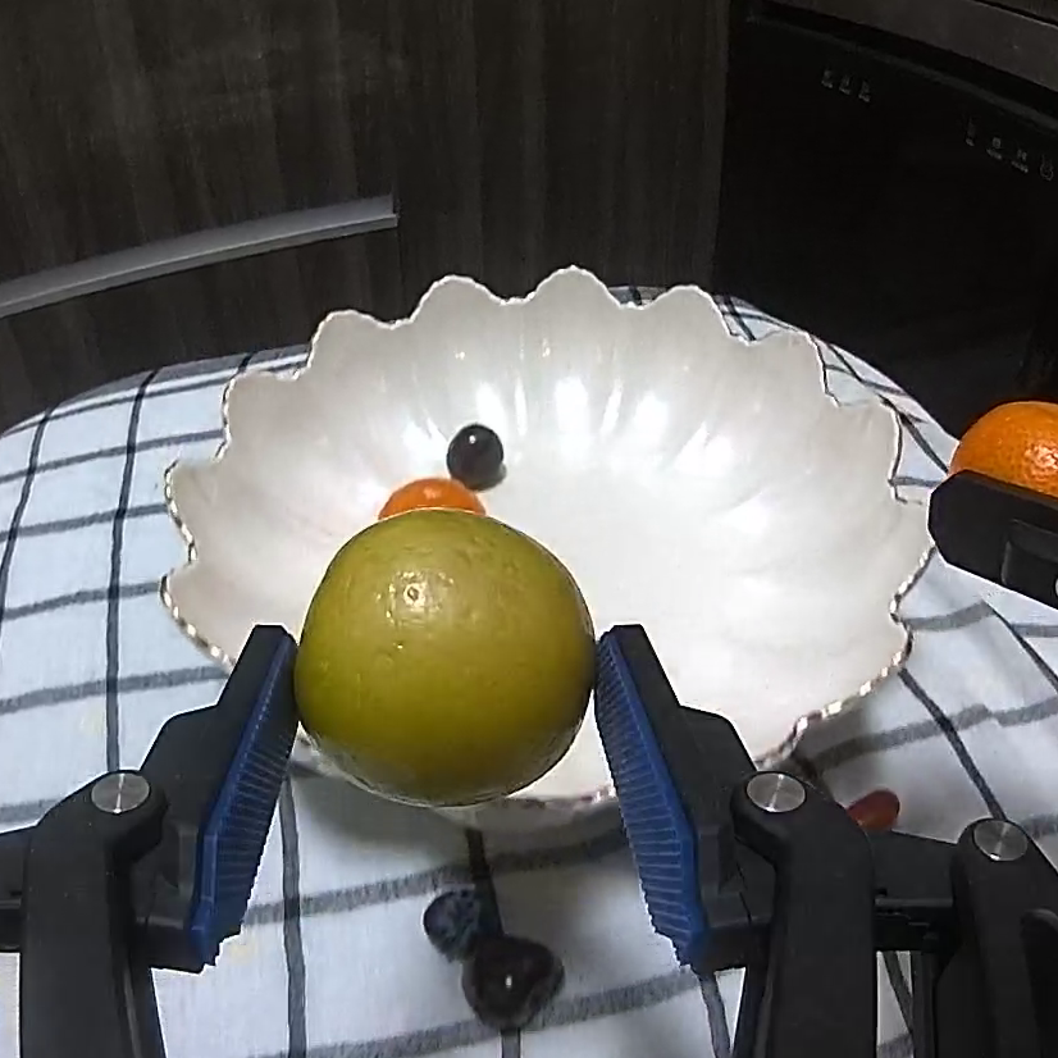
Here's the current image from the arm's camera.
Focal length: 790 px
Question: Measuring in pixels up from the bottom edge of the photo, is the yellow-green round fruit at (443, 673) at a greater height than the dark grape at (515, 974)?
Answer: yes

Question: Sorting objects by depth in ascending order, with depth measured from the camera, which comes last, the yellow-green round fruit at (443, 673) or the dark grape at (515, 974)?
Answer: the dark grape

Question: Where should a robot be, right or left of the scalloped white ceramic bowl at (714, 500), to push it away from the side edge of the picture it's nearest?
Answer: right

